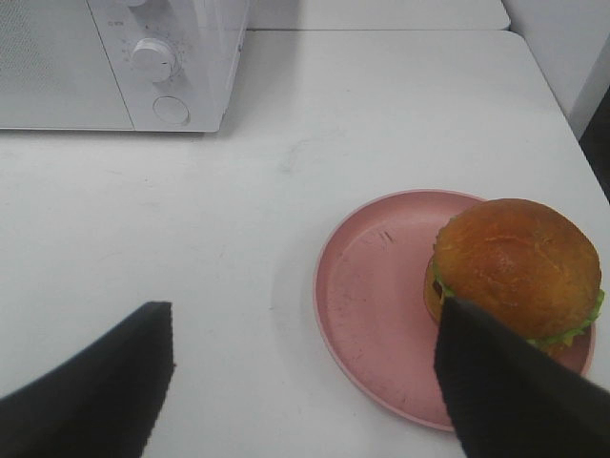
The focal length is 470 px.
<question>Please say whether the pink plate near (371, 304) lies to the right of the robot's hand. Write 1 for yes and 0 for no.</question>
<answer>1</answer>
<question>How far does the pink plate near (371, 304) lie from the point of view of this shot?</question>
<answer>It's 391 mm away.</answer>
